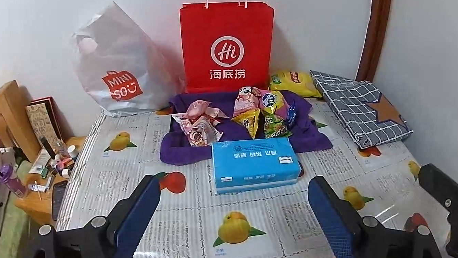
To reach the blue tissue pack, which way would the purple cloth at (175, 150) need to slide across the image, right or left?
right
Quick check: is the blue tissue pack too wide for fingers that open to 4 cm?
Yes.
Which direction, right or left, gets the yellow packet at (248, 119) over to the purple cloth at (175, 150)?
left
